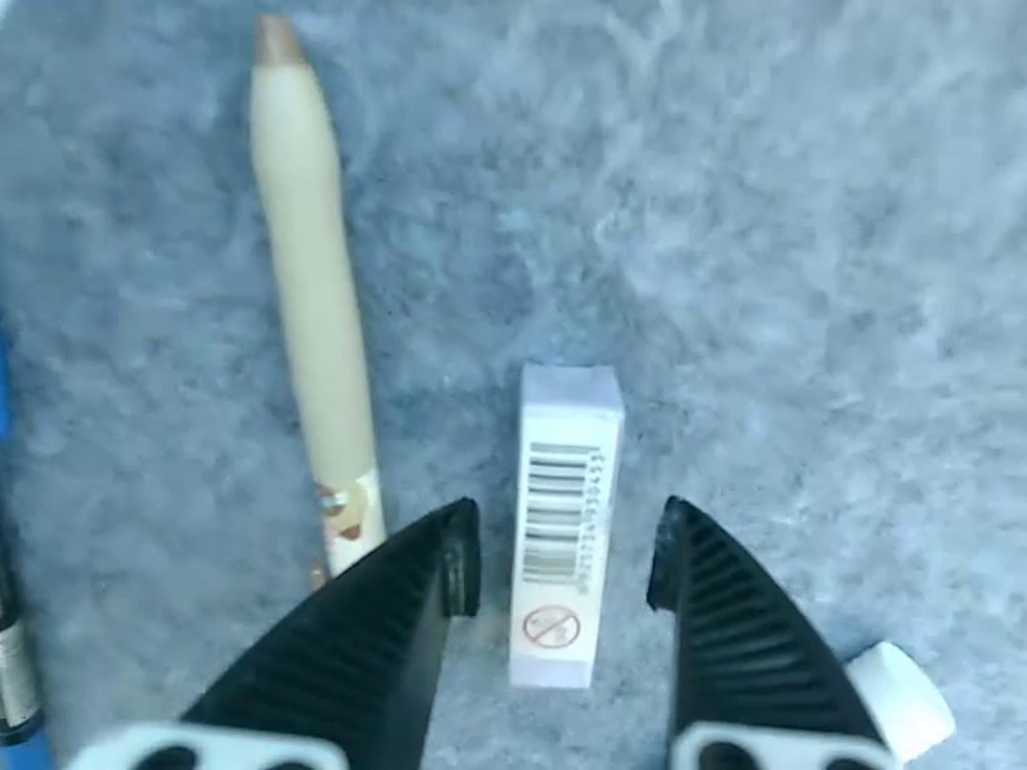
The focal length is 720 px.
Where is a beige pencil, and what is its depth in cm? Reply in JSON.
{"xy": [313, 320], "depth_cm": 11.2}
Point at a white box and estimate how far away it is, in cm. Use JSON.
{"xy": [570, 443], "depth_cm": 11.1}
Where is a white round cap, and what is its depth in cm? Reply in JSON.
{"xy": [899, 695], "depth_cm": 14.2}
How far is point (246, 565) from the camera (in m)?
0.14
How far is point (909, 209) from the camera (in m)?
0.11
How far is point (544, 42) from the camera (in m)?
0.10
